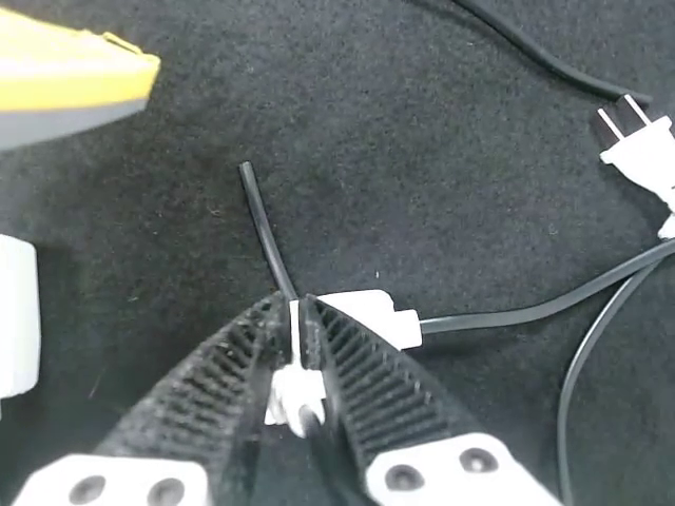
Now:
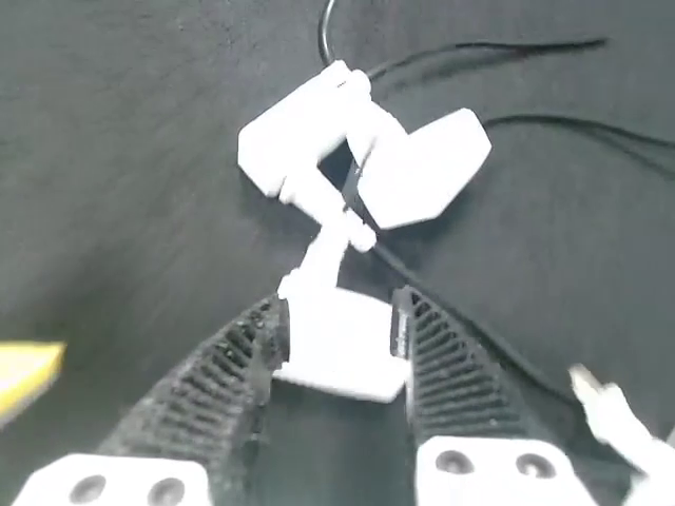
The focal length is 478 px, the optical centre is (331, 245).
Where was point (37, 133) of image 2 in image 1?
out of view
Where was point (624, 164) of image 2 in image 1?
out of view
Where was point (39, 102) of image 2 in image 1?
out of view
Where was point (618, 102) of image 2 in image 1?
out of view
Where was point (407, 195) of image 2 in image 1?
out of view
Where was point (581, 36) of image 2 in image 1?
out of view
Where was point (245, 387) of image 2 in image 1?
on the gripper
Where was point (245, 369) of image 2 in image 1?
on the gripper
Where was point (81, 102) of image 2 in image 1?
out of view
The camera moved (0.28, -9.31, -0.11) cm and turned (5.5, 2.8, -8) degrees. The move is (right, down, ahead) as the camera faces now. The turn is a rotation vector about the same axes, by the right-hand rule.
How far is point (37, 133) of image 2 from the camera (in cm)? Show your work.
Same point in image 1: out of view, so can't triangulate
Estimated depth: about 18.4 cm
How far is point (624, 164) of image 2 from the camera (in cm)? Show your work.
Same point in image 1: out of view, so can't triangulate
Estimated depth: about 22.1 cm
